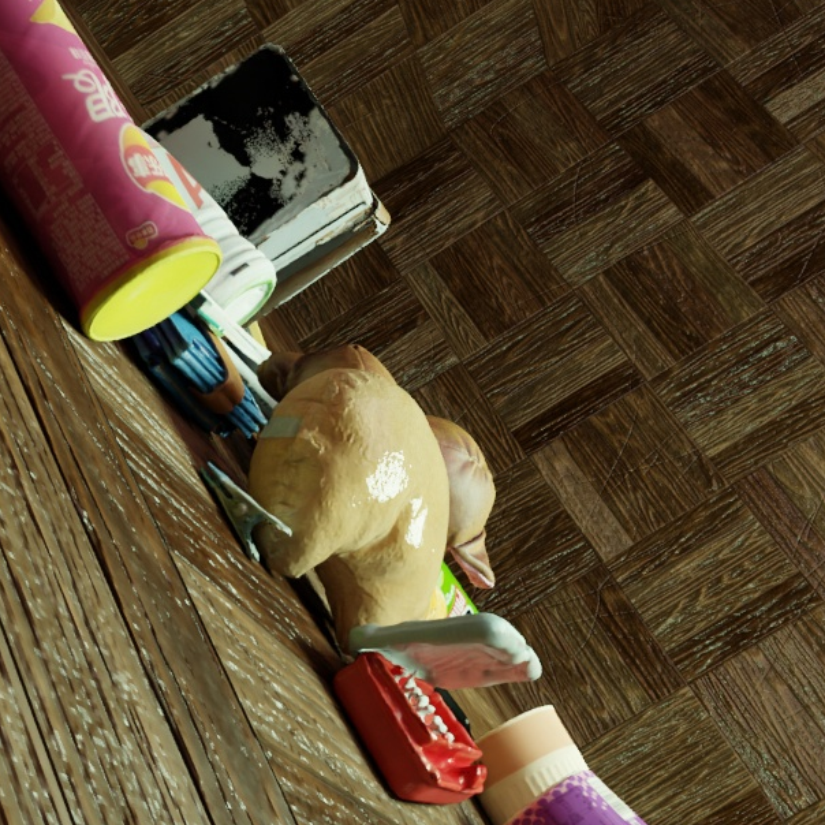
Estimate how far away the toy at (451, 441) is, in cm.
85.9
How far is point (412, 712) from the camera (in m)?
0.640
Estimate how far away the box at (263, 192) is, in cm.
95.9
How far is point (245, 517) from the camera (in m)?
0.615
